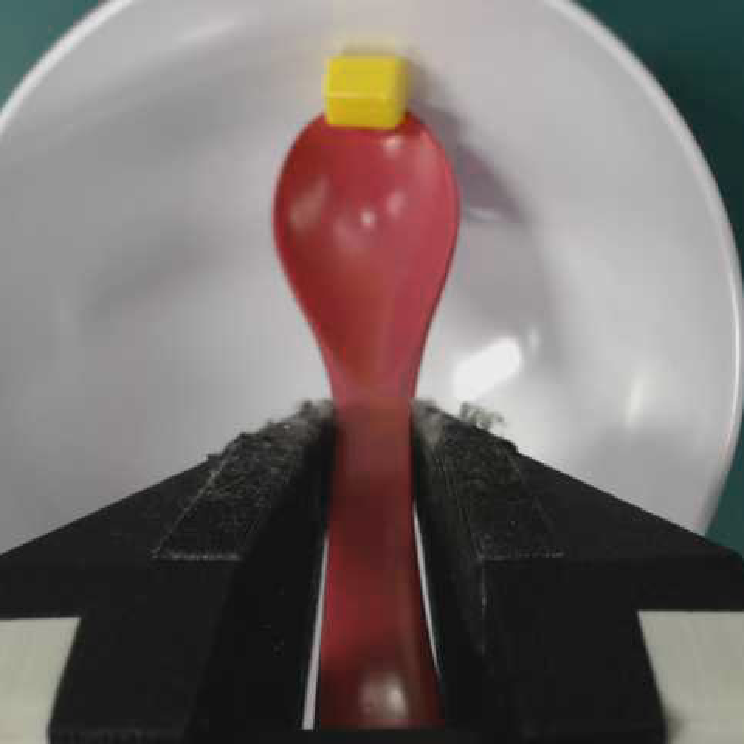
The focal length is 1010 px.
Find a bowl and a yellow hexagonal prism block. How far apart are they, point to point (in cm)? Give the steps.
Bowl: at (99, 310), depth ≈ 21.4 cm
Yellow hexagonal prism block: at (365, 90), depth ≈ 18.8 cm
Offset across the image ≈ 6.9 cm
Depth offset = 21.4 - 18.8 = 2.6 cm
Total distance = sqrt(offset across the image^2 + depth offset^2) = sqrt(6.9^2 + 2.6^2) = 7.4 cm
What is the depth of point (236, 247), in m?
0.226
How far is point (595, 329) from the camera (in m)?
0.209
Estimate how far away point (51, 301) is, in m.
0.205
